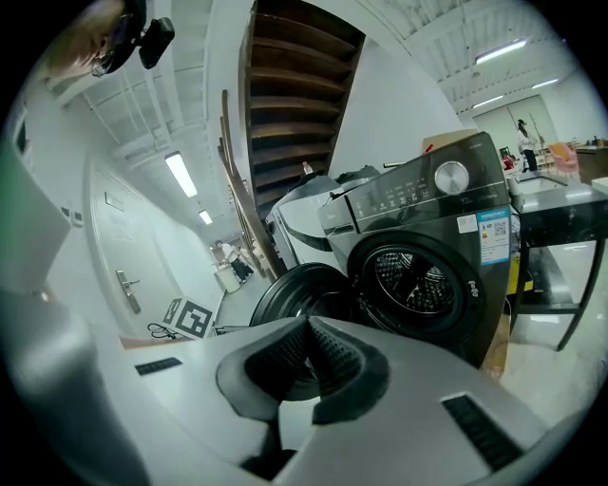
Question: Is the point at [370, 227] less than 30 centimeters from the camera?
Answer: no

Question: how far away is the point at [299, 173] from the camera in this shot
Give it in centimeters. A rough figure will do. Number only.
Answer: 193

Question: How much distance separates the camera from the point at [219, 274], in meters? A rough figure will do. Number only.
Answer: 3.70

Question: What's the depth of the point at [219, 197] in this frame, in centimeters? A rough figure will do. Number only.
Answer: 341

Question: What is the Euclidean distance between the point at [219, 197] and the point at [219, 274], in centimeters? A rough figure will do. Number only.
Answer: 214

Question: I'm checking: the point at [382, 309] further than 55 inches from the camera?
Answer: no

